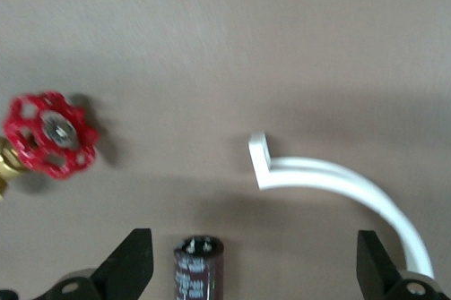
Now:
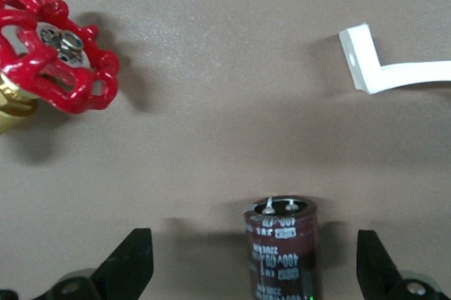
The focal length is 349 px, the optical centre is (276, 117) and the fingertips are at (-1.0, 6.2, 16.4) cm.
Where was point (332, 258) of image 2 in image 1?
[234, 281]
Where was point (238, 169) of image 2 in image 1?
[176, 214]
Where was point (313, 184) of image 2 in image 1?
[226, 230]
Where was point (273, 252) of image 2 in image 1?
[187, 279]
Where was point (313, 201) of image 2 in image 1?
[223, 244]
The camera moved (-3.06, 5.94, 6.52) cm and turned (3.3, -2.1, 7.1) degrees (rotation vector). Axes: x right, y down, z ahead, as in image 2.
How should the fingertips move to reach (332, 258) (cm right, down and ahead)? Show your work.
In image 1: (234, 281)
Lens distortion: small
Without the rotation = (234, 281) rotated by (-3.3, 2.1, -7.1) degrees = (268, 309)
Shift in x = 268 − 332 = -64 px
Pixels from centre = 268 − 276 = -8 px
Depth = (focal length × move right − pixels from centre × move ahead) ÷ shift = (349 × (-3.06) − (-8) × 6.52) ÷ (-64) = (-1067.94 − (-52.16)) ÷ (-64) = -1015.78 ÷ (-64) = 15.9 cm
Right of the camera = (x − centre x) × depth ÷ focal length = (332 − 276) × 15.9 ÷ 349 = 2.6 cm
Down from the camera = (y − centre y) × depth ÷ focal length = (258 − 117) × 15.9 ÷ 349 = 6.4 cm
Offset = (right, down, depth) − fingertips = (2.6, 6.4, 15.9) − (-1.0, 6.2, 16.4) = (3.6, 0.2, -0.5) cm
Would the fingertips close on that exact spot? maybe
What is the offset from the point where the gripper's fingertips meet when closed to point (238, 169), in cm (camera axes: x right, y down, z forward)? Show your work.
In image 1: (176, 214)
Lens distortion: small
Without the rotation = (176, 214) rotated by (-3.3, 2.1, -7.1) degrees = (202, 246)
Shift in y = 246 − 169 = 77 px
Pixels from centre = 246 − 117 = 129 px
Depth = (focal length × move down − pixels from centre × move ahead) ÷ shift = (349 × 5.94 − 129 × 6.52) ÷ 77 = (2073.06 − 841.08) ÷ 77 = 1231.98 ÷ 77 = 16.0 cm
Right of the camera = (x − centre x) × depth ÷ focal length = (238 − 276) × 16.0 ÷ 349 = -1.7 cm
Down from the camera = (y − centre y) × depth ÷ focal length = (169 − 117) × 16.0 ÷ 349 = 2.4 cm
Offset = (right, down, depth) − fingertips = (-1.7, 2.4, 16.0) − (-1.0, 6.2, 16.4) = (-0.7, -3.8, -0.4) cm
Would the fingertips close on that exact spot? no
